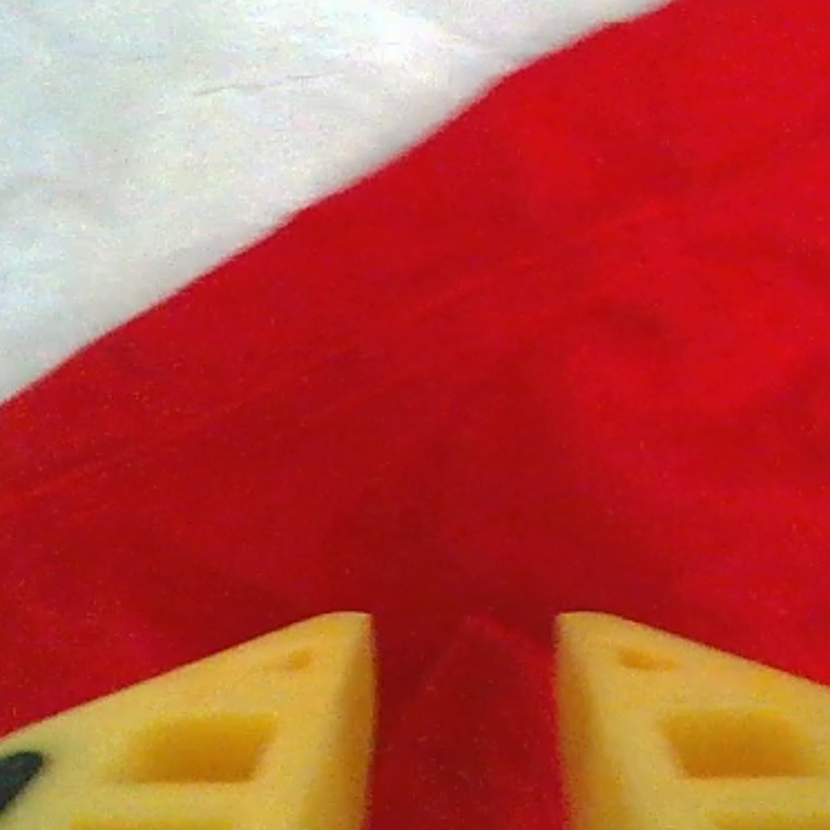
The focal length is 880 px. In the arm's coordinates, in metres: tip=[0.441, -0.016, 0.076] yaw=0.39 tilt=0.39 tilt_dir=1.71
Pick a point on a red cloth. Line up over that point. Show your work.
Red cloth: pixel (761, 338)
Spot straight below the gripper: (433, 525)
Gap right in the image ≈ 0.053 m
Gap up in the image ≈ 0.030 m
Image right, in the arm's axes = (cos(yaw), sin(yaw)) = (cos(0.39), sin(0.39)) = (0.925, 0.380)
Image up, in the arm's axes = (-sin(yaw), cos(yaw)) = (-0.380, 0.925)
Move = gap right * image right + gap up * image up = 0.053 * (0.925, 0.380) + 0.030 * (-0.380, 0.925) = (0.038, 0.048) m
Target = tip + move = (0.441, -0.016) + (0.038, 0.048) = (0.479, 0.032) m
Length of the move = sqrt(0.038^2 + 0.048^2) = 0.061 m
Already lined up (within 0.02 m)? 0.061 >= 0.02, so no
